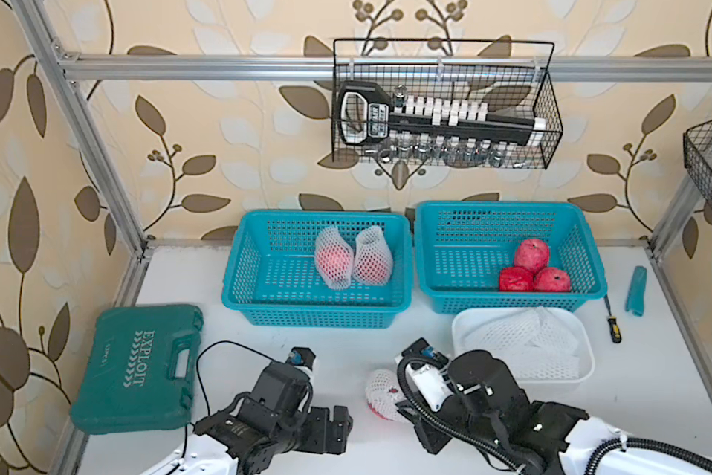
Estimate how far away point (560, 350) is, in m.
1.010
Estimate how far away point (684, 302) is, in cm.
118.5
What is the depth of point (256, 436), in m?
0.624
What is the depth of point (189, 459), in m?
0.565
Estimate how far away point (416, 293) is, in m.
1.024
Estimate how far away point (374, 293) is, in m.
1.138
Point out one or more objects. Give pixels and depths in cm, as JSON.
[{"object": "black handled screwdriver", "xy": [616, 334], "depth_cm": 106.2}, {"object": "green plastic tool case", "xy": [140, 372], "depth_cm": 96.5}]
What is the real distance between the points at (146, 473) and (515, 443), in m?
0.389
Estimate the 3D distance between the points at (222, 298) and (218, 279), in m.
0.046
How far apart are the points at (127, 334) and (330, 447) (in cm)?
47.5
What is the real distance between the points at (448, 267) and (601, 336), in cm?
33.6
